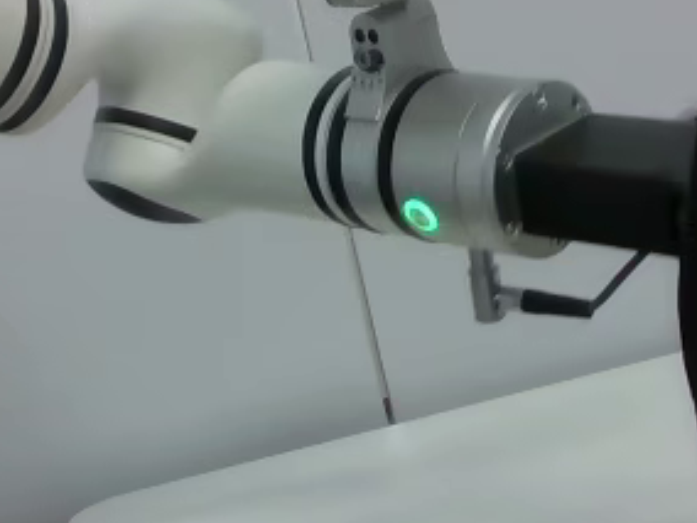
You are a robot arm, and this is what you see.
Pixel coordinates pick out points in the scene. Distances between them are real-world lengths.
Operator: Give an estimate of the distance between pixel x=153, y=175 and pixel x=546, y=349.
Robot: 37.0cm
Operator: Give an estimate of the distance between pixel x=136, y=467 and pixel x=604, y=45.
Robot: 35.7cm
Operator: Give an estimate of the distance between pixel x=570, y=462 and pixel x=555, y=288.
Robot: 16.3cm
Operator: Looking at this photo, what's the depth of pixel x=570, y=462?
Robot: 72.9cm
